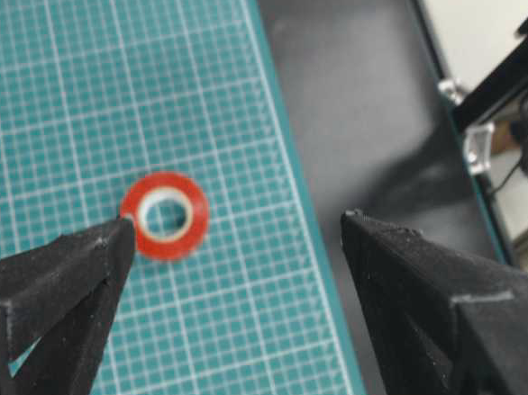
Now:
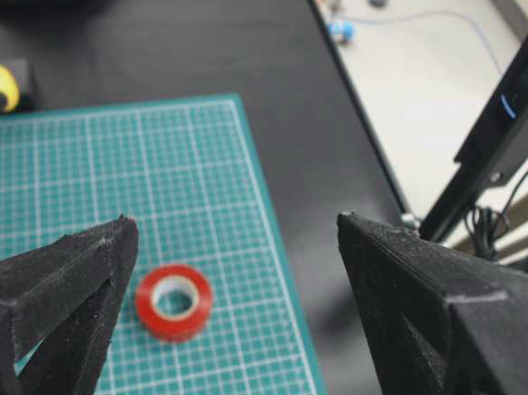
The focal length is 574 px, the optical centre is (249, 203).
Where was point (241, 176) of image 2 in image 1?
[240, 44]
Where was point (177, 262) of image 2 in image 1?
[166, 165]
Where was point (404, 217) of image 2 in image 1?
[442, 85]
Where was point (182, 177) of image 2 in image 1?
[166, 50]
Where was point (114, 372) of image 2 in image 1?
hidden
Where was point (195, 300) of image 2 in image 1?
[190, 214]
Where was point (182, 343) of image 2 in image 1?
[178, 261]
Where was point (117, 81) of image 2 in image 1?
out of view
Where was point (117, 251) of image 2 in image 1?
on the gripper
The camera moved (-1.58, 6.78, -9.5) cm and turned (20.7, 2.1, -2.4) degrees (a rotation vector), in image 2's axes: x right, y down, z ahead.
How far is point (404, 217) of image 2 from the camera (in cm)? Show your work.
Match in image 1: (442, 85)
Lens distortion: small
Without the rotation = (442, 85) rotated by (-20.7, -2.1, 2.4) degrees = (418, 303)
Disparity in y = 303 - 217 = 86 px
Pixels from centre = 303 - 203 = 100 px
Depth = (focal length * move down - pixels from centre * move ahead) / disparity = (574 * 6.78 - 100 * (-9.5)) / 86 = (3891.72 - (-950)) / 86 = 4841.72 / 86 = 56.3 cm
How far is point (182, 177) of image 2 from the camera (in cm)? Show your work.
Match in image 1: (166, 50)
Lens distortion: small
Without the rotation = (166, 50) rotated by (-20.7, -2.1, 2.4) degrees = (149, 257)
Disparity in y = 257 - 177 = 80 px
Pixels from centre = 257 - 203 = 54 px
Depth = (focal length * move down - pixels from centre * move ahead) / disparity = (574 * 6.78 - 54 * (-9.5)) / 80 = (3891.72 - (-513)) / 80 = 4404.72 / 80 = 55.1 cm
